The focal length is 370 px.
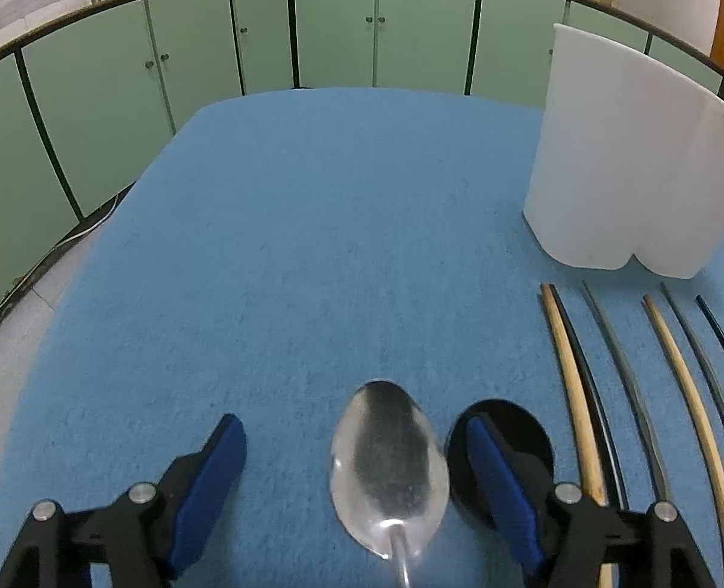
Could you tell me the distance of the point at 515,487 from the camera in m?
0.074

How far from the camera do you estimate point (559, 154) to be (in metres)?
0.165

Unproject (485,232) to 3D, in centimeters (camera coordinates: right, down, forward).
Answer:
(7.0, -3.6, 20.2)

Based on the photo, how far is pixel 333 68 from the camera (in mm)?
1706

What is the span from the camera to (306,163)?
25.2cm

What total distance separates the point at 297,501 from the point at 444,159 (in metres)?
0.243

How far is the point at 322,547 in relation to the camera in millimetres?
96

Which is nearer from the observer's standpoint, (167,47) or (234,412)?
(234,412)

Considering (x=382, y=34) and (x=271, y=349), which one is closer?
(x=271, y=349)

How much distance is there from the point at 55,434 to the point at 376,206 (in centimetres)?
20.9

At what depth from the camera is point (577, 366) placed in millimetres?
142

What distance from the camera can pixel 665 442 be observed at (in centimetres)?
11.4

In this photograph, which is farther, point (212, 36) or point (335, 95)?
point (212, 36)

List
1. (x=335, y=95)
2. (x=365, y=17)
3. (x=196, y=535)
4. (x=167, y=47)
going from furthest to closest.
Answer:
(x=365, y=17) → (x=167, y=47) → (x=335, y=95) → (x=196, y=535)

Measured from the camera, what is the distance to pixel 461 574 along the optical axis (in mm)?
89

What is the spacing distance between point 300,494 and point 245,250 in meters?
0.126

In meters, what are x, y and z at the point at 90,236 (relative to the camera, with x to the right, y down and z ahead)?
(-0.951, -0.228, 1.041)

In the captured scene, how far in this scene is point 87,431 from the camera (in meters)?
0.116

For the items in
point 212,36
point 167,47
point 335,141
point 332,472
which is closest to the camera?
point 332,472

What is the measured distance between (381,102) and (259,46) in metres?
1.586

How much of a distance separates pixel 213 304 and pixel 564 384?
16.0cm

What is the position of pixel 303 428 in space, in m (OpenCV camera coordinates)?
(-0.021, 0.047, 0.124)

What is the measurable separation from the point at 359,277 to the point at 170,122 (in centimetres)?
143.6
